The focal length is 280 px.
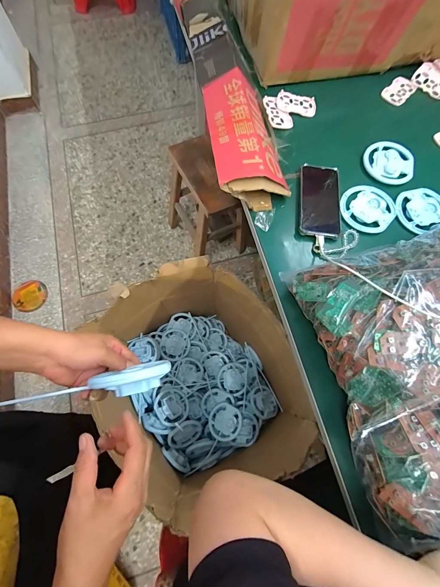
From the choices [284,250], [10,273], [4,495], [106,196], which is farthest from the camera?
[106,196]

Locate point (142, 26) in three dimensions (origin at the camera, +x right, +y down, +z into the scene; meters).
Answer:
(-0.527, -1.820, 1.893)

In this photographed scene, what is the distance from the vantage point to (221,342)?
1.089 m

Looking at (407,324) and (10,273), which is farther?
(10,273)

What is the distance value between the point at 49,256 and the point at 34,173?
1.539 feet

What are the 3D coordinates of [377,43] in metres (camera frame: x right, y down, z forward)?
(0.345, -0.547, 0.613)

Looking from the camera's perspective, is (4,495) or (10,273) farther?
(10,273)

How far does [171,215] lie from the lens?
138.5cm

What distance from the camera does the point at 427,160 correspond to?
0.613 metres

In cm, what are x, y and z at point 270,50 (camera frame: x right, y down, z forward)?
(10.7, -51.8, 59.6)

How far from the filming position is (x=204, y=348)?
1019mm

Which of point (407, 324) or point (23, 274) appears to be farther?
point (23, 274)

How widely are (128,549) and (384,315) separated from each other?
3.808ft

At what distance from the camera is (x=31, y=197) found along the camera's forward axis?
136.5 cm

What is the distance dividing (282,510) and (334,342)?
0.724 ft

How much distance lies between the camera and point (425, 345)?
36.9 cm

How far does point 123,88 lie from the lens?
163.0 centimetres

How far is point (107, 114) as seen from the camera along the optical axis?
158.8 cm

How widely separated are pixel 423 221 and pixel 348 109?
1.048 feet

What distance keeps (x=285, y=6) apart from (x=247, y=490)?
0.780 m

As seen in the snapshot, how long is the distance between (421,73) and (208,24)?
1.740ft

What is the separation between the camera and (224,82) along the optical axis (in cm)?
59.0

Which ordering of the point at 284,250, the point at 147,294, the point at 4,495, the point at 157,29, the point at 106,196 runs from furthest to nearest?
the point at 157,29, the point at 106,196, the point at 147,294, the point at 284,250, the point at 4,495
